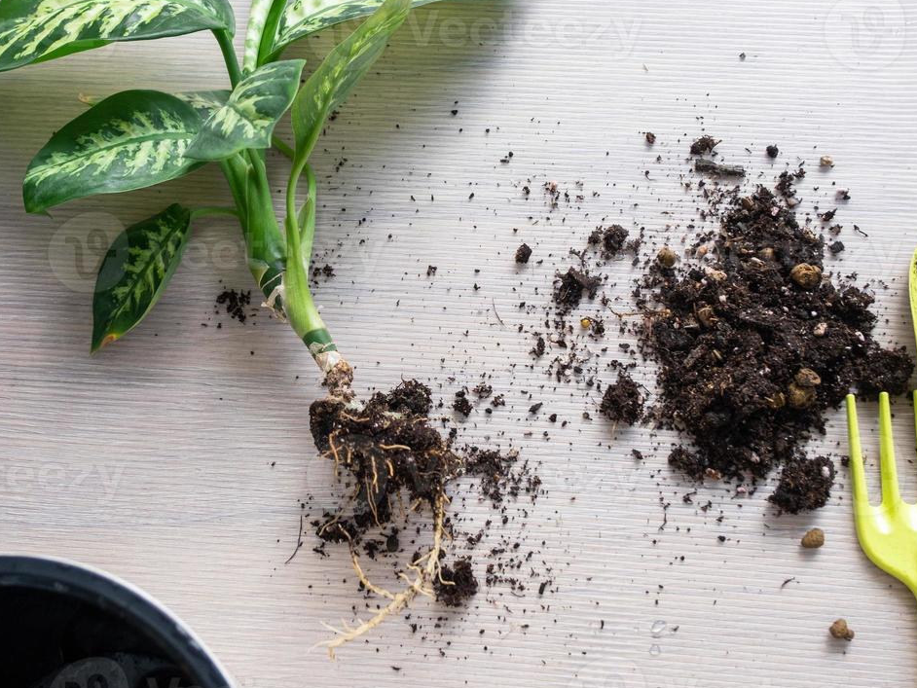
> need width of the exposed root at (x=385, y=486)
approx. 0.052 m
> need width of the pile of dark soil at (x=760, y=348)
approx. 0.114 m
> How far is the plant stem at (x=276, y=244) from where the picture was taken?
approx. 0.532 m
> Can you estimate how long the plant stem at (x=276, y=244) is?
approx. 0.162 m
